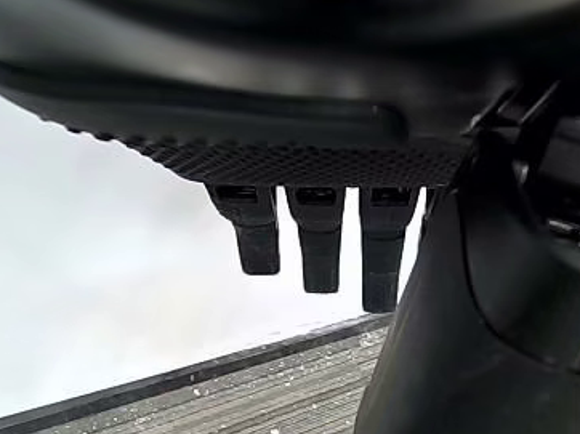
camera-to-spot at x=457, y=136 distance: 6.3 centimetres
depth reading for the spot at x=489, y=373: 5.9 centimetres
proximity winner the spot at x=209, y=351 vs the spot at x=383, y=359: the spot at x=383, y=359
